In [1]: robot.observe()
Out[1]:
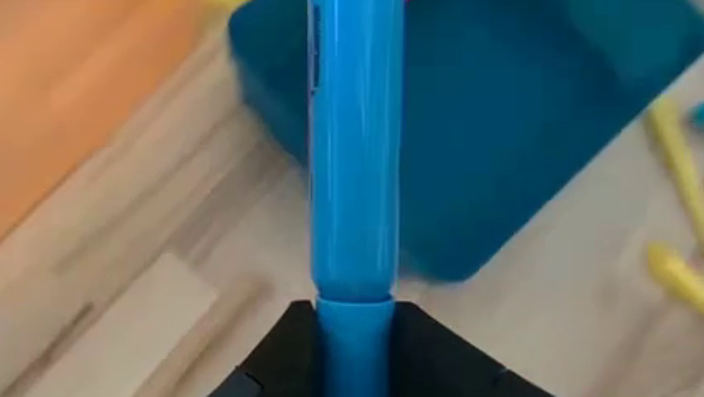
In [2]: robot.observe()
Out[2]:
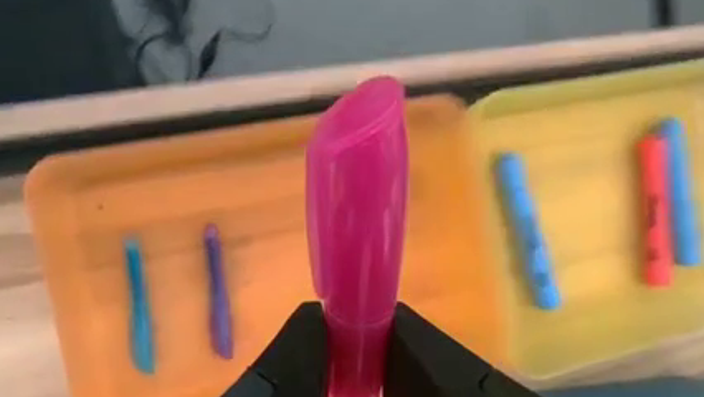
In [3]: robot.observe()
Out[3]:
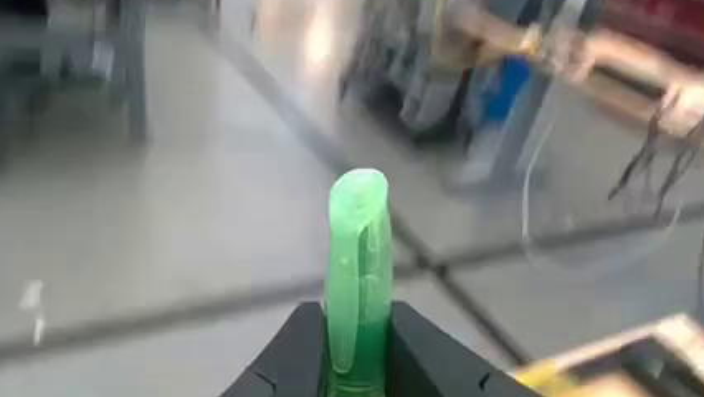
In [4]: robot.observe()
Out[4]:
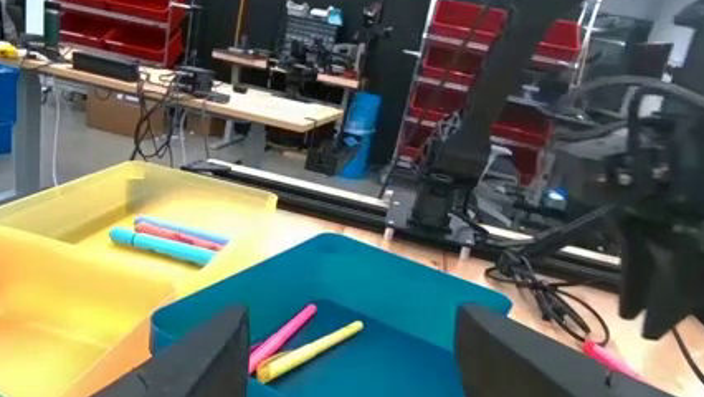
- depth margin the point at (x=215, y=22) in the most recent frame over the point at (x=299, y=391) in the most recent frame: 459.5 cm
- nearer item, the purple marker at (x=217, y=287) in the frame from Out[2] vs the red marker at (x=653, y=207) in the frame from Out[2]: The purple marker
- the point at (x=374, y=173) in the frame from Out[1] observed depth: 9.7 cm
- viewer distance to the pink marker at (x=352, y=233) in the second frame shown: 8.3 cm
